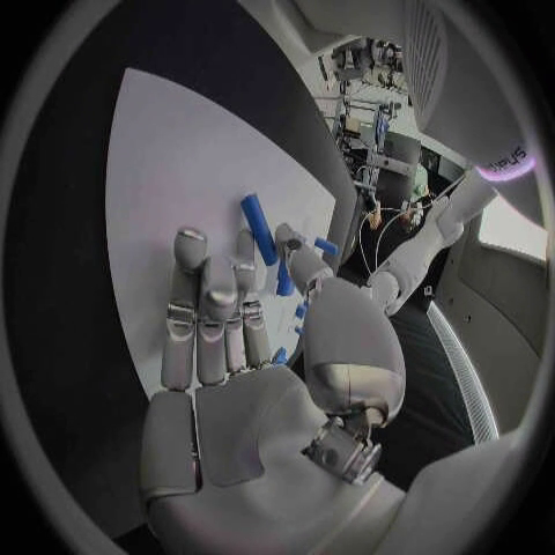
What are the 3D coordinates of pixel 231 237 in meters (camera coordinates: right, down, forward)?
(-0.035, -0.026, 0.125)

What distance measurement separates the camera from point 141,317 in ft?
0.259

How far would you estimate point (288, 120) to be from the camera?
132 mm

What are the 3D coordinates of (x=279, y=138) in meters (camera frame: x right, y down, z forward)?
(0.005, -0.110, 0.131)

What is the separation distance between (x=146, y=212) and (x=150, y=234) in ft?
0.035

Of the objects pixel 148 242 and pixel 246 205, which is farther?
pixel 246 205

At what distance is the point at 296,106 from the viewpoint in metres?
0.134

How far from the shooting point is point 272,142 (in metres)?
0.125

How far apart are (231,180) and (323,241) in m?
0.197

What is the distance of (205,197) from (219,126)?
0.041m

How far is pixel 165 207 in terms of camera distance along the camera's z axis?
0.246ft

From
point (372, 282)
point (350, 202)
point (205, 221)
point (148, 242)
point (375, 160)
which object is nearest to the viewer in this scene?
point (148, 242)

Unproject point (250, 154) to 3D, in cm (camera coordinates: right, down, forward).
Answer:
(-1.9, -8.0, 11.1)

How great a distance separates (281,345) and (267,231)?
0.825 ft

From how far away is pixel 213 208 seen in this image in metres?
0.102

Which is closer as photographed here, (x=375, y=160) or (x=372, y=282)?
(x=372, y=282)

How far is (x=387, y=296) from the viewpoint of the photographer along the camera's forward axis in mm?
337

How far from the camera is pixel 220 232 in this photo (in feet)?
0.375

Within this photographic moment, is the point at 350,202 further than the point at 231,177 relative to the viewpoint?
Yes

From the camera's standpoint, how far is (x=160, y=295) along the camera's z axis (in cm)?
8.7

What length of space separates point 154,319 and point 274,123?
16.6cm

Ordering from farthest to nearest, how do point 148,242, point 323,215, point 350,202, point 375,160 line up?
point 375,160, point 350,202, point 323,215, point 148,242
